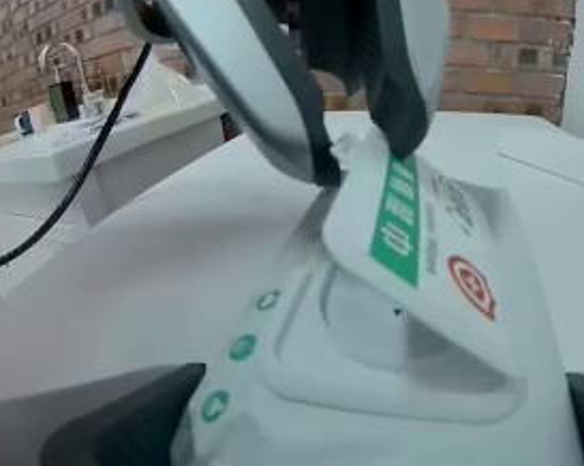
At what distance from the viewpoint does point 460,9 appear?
522mm

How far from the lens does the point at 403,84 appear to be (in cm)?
8.2

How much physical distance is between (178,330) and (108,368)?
1.67 inches

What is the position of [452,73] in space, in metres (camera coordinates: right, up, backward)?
(0.339, 0.358, -0.600)

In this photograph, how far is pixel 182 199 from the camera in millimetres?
339

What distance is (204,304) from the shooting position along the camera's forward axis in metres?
0.197

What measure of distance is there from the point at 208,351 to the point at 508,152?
391 millimetres

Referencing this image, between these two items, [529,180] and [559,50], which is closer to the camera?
[529,180]

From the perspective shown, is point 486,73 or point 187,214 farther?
point 486,73

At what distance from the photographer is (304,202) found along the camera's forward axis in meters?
0.303

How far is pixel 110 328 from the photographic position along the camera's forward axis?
19.0cm

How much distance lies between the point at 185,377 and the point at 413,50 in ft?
0.375

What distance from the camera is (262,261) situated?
0.227 metres

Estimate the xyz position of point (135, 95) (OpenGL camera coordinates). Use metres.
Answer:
(-0.389, 0.319, -0.745)

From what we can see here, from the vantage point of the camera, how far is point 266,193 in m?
0.328

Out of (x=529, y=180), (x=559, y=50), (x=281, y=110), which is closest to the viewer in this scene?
(x=281, y=110)

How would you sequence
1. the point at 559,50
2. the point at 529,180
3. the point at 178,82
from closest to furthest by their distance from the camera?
1. the point at 529,180
2. the point at 559,50
3. the point at 178,82

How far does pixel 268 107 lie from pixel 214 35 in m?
0.027

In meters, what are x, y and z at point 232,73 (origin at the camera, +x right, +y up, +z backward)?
(-0.017, 0.042, -0.082)

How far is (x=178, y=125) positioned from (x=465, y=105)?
0.639 m

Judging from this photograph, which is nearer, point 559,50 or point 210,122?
point 559,50

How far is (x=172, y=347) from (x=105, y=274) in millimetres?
104

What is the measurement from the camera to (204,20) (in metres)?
0.083
